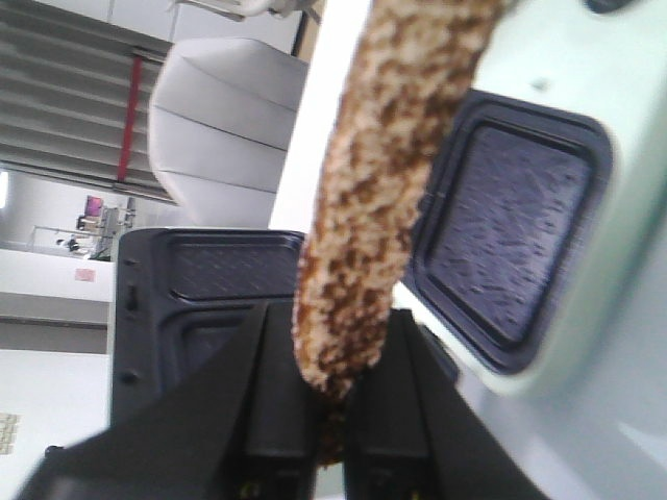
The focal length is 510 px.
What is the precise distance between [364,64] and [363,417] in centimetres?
5.2

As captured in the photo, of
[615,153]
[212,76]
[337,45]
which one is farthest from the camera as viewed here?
[212,76]

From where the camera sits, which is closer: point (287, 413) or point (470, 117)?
point (287, 413)

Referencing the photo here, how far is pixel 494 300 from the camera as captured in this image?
0.936ft

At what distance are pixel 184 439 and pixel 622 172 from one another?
223mm

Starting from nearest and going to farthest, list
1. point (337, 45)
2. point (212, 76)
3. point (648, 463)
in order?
point (648, 463) → point (337, 45) → point (212, 76)

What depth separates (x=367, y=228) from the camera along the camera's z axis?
75 mm

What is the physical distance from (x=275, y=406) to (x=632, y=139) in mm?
211

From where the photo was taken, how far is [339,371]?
0.288 feet

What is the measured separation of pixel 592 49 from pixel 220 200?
3.783ft

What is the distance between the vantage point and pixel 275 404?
0.271 feet

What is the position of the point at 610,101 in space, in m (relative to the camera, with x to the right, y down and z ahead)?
(0.127, -0.058, 0.237)

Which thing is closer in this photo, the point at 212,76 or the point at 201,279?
the point at 201,279

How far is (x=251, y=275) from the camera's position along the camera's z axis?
0.36 m

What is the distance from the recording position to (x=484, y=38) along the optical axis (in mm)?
65

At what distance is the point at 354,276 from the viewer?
0.259 ft

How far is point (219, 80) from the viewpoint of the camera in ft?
4.09

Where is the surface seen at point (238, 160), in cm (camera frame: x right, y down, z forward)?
(-25.6, -17.5, 135.7)

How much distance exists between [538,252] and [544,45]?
11.3 centimetres

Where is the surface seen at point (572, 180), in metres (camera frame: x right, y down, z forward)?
(0.116, -0.022, 0.250)

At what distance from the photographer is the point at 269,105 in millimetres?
1301

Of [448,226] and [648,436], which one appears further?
[448,226]
